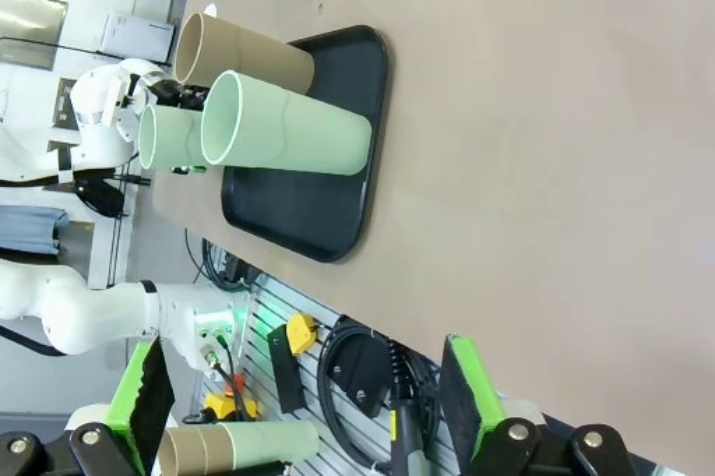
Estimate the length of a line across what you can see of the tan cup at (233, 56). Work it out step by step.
Actual size ~ 17.1 cm
Edges: (177, 45), (313, 72)
Apparent size = sqrt((313 - 177)**2 + (72 - 45)**2) = 139 px
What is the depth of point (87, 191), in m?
3.848
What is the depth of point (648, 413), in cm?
25.3
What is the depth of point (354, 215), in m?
0.530
